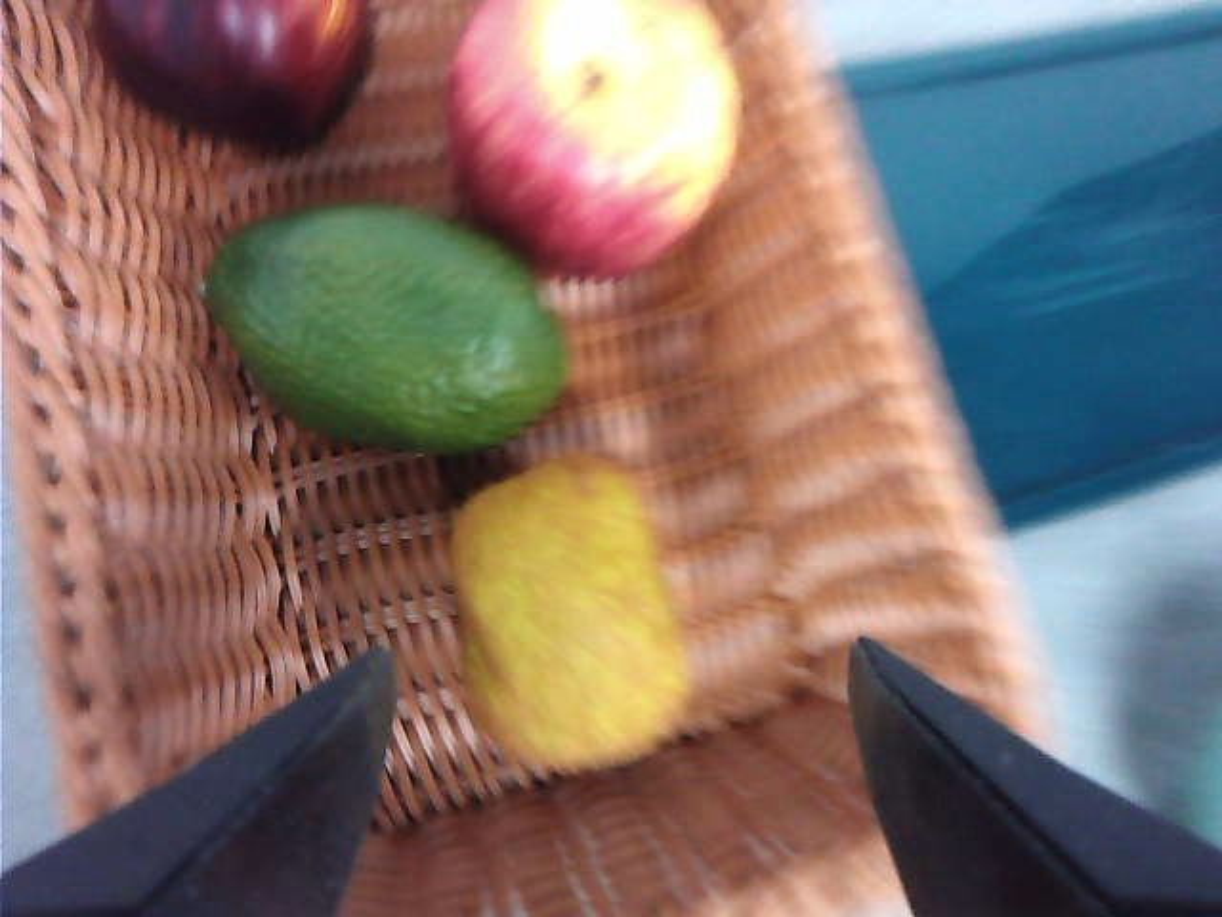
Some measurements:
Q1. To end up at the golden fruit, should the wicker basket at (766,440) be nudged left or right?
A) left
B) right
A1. A

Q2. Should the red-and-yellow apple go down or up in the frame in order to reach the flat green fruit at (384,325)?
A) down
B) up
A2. A

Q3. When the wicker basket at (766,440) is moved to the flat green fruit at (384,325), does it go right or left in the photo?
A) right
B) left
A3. B

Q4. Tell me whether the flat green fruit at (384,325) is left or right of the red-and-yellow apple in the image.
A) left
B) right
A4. A

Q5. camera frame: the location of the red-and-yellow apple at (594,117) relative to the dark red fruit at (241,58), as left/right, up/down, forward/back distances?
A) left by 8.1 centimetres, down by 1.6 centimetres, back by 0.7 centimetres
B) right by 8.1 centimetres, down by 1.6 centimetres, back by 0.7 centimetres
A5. B

